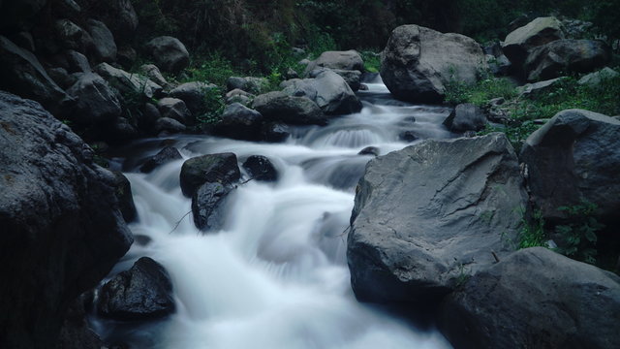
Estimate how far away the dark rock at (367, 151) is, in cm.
868.0
